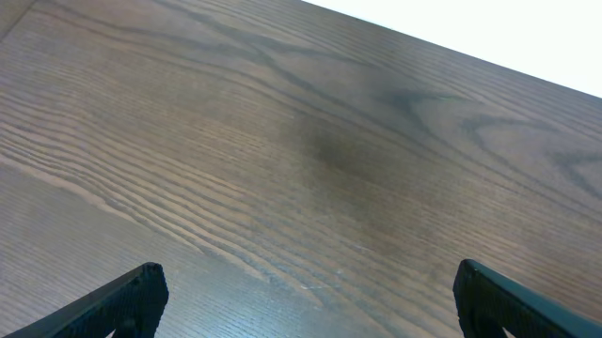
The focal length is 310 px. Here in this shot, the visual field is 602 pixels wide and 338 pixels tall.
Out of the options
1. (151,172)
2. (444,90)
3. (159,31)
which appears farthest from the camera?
(159,31)

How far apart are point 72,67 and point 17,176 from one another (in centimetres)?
14.7

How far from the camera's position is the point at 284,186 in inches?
13.33

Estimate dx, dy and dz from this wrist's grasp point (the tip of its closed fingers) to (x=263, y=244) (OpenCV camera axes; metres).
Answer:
(-0.040, 0.045, 0.225)

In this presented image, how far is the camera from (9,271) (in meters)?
0.313

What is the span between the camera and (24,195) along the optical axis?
1.101ft

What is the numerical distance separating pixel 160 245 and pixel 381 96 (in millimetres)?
302

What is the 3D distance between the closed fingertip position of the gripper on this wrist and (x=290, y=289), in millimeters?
230

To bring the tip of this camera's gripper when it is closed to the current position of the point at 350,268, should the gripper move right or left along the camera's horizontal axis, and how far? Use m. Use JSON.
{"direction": "right", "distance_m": 0.049}

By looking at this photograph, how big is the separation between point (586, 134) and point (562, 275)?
0.559 feet

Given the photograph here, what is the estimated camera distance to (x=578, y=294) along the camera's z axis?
0.307 meters

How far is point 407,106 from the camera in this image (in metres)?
0.367

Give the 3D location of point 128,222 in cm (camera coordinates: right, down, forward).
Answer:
(-18.8, 5.8, 32.7)

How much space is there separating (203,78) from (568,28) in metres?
0.418

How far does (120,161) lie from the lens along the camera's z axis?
0.347m

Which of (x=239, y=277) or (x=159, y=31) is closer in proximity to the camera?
(x=239, y=277)

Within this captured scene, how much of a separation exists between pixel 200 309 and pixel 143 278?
25.0 centimetres

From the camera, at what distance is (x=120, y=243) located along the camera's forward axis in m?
0.321

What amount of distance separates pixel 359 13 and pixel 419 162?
21.6 centimetres

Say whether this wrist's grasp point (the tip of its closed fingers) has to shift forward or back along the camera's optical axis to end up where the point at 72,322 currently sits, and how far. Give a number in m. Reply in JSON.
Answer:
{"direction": "back", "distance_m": 0.034}

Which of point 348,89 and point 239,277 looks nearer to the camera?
point 239,277

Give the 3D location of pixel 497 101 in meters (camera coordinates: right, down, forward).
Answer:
(0.236, -0.083, 0.368)

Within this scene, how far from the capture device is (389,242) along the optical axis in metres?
0.321

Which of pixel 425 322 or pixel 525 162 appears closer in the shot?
pixel 425 322

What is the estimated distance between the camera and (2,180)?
341mm

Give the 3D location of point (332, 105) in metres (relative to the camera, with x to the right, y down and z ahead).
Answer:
(0.035, -0.077, 0.367)

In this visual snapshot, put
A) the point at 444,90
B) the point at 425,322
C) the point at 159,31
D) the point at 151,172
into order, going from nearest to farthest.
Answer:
the point at 425,322
the point at 151,172
the point at 444,90
the point at 159,31
